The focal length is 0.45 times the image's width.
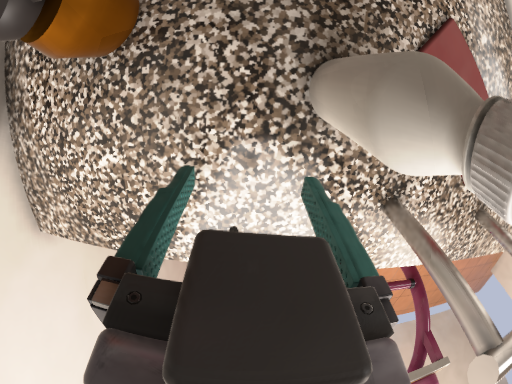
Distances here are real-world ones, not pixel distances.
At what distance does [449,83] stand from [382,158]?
4.2 centimetres

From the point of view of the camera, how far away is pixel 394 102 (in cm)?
6.4

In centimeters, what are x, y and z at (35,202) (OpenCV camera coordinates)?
(-30.5, 1.5, 21.0)

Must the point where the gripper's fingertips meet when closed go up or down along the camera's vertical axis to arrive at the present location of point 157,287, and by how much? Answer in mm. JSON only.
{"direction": "down", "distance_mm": 35}

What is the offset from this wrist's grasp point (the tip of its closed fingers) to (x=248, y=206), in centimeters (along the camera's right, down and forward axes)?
(-0.2, 2.2, 4.7)

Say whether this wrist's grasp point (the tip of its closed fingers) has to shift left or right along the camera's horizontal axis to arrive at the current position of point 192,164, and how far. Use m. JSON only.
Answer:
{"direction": "left", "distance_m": 0.051}

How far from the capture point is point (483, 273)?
1881mm

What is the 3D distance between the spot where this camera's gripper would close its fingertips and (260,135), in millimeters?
42

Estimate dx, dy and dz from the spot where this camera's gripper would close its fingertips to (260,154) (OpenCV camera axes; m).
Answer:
(0.009, -0.023, 0.023)

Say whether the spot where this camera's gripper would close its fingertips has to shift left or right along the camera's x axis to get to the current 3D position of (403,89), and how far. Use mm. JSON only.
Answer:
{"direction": "right", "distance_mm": 55}

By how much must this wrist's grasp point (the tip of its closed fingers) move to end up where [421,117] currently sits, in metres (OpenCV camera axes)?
(0.058, -0.016, -0.112)

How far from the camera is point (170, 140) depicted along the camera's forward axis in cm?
18.3

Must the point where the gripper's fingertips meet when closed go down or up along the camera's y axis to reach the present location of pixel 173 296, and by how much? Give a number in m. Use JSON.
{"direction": "down", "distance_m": 0.037}

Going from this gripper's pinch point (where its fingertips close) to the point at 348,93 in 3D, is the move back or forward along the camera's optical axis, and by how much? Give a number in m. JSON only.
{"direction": "back", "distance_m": 0.076}

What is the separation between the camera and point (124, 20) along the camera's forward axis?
0.116m

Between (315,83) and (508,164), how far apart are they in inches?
5.39

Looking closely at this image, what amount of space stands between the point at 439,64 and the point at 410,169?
0.043 m

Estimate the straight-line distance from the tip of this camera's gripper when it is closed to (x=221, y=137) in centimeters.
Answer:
4.6

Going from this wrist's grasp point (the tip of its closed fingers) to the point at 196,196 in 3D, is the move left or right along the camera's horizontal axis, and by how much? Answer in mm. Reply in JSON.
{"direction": "left", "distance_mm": 51}

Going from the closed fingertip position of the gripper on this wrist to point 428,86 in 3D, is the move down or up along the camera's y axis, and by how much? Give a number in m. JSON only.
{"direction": "up", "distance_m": 0.026}
